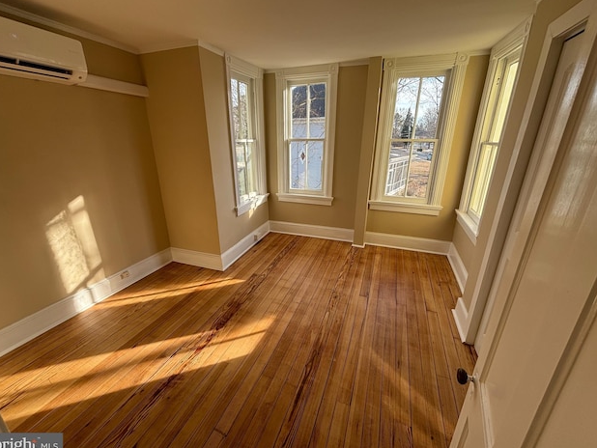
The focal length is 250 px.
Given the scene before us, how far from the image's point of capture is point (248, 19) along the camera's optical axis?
1.86 m

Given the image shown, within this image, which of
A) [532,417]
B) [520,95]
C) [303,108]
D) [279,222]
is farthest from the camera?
[279,222]

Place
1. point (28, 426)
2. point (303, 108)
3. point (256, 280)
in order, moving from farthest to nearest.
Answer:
1. point (303, 108)
2. point (256, 280)
3. point (28, 426)

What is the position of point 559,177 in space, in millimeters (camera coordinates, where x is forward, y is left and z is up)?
(550, -567, 102)

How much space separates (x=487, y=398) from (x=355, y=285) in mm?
1982

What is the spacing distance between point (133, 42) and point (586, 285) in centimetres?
316

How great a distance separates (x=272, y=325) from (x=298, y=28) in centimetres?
244

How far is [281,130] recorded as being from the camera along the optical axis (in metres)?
3.57

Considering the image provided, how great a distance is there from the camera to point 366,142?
311 centimetres

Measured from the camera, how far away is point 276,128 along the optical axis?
3.56 metres

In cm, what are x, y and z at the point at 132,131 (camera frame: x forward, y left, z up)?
(248, 165, 91)

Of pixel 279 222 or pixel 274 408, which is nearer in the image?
pixel 274 408

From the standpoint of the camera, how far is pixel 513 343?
62 cm

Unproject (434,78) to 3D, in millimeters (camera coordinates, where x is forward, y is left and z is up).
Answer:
(2922, -1565, 1680)

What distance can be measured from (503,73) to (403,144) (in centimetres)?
110

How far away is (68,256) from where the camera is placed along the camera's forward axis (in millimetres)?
2082

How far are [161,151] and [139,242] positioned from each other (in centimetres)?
102

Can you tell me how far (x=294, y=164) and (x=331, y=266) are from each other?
5.41 ft

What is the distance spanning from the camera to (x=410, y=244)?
3.48 meters

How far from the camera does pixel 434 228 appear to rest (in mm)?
3317

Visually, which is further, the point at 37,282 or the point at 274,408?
the point at 37,282

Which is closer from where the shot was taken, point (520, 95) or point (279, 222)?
point (520, 95)

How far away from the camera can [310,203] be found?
3786 millimetres
